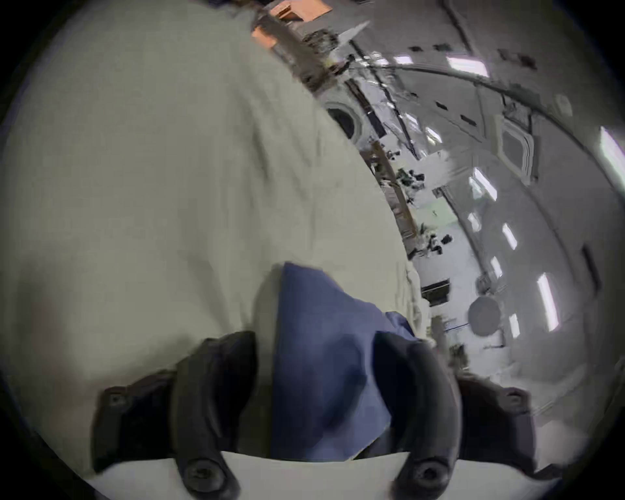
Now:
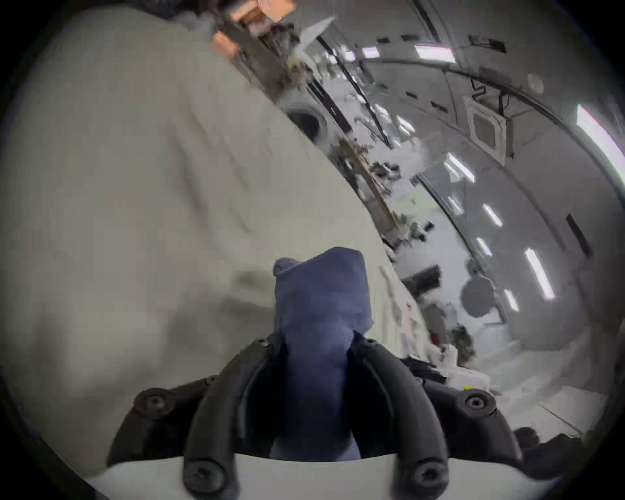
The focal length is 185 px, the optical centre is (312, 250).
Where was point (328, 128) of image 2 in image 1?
[362, 129]
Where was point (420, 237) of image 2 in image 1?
[437, 249]
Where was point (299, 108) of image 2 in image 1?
[336, 106]
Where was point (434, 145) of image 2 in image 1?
[460, 159]
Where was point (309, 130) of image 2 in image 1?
[347, 129]
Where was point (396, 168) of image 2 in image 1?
[421, 177]
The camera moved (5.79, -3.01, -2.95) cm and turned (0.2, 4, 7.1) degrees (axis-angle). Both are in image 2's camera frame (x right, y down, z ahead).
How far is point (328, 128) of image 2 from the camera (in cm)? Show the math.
In image 1: (362, 129)
Lens distortion: too large to triangulate
Estimated depth ~ 131.8 cm
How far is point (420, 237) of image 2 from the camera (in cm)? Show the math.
In image 1: (437, 249)
Lens distortion: too large to triangulate
Estimated depth ~ 385.6 cm
